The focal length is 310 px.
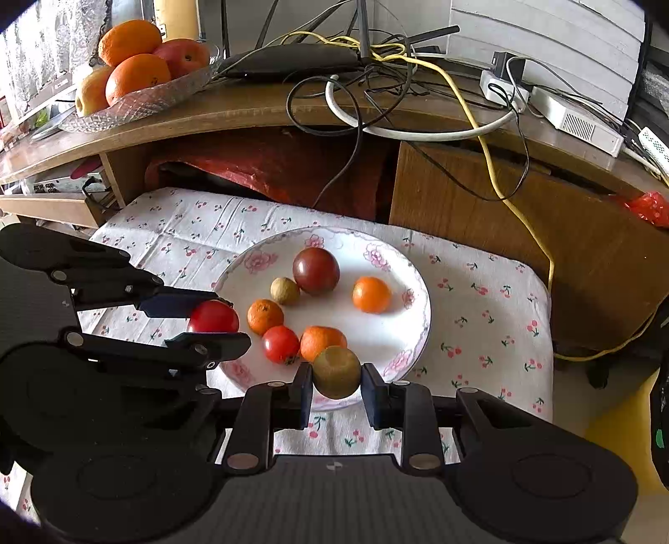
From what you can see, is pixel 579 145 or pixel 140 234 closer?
pixel 579 145

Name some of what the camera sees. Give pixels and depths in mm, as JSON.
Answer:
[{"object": "wooden desk", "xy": [259, 113], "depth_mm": 257}, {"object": "red tomato", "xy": [213, 317], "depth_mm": 172}, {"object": "white floral plate", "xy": [414, 301], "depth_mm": 255}, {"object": "brown-green round fruit", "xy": [337, 371], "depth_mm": 142}]

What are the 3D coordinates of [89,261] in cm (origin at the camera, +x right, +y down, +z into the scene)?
(-12.7, -1.7, 12.2)

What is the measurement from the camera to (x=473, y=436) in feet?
0.213

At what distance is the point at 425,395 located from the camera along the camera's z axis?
0.095 m

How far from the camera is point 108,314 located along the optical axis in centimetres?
27.3

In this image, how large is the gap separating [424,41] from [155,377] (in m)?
0.620

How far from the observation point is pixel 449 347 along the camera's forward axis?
0.832ft

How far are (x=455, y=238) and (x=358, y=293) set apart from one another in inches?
5.76

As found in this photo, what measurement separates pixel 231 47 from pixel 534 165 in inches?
20.51

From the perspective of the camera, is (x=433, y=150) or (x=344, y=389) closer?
(x=344, y=389)

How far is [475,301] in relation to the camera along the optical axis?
279 millimetres

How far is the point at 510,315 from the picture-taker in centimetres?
26.6

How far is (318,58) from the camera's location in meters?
0.321

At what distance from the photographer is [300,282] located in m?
0.268

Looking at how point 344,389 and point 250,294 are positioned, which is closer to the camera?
point 344,389

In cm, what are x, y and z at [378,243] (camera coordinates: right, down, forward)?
(4.0, -4.9, 29.0)

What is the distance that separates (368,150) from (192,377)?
0.444m
